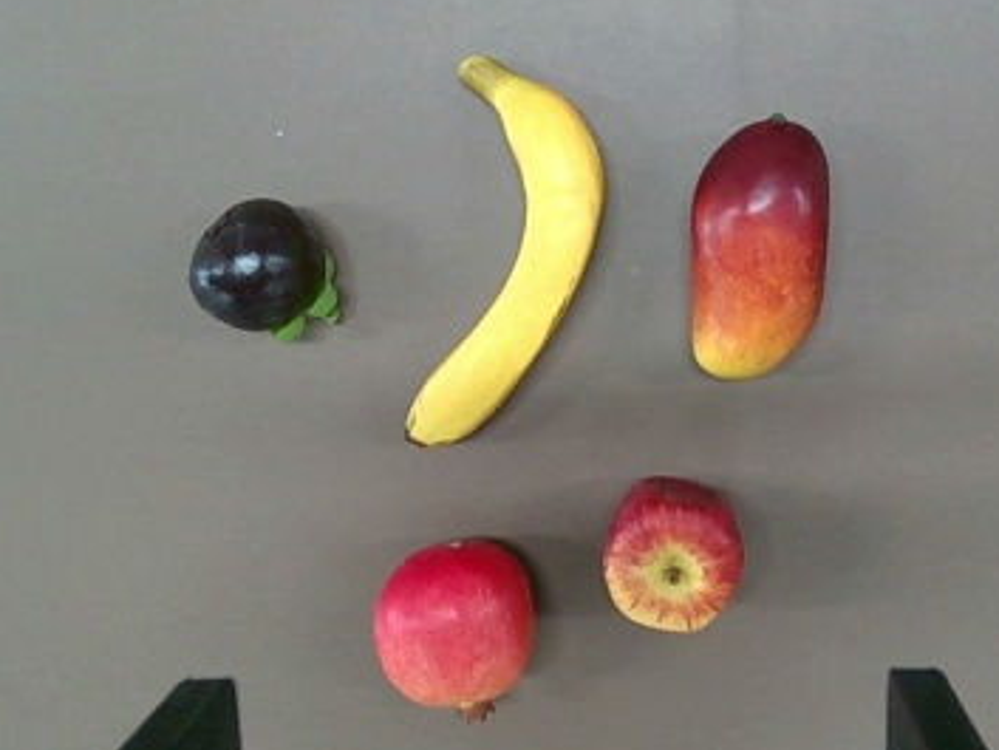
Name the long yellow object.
It is a banana.
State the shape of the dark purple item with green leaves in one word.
Round
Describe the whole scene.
Five pieces of fruit or produce are spread out on a plain grey-brown surface, in yellow, red, orange and dark purple. The dark tips of a gripper show at the bottom left and bottom right corners.
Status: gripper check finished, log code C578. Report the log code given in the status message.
The log code is C578.
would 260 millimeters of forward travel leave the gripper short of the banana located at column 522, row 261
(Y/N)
Y.
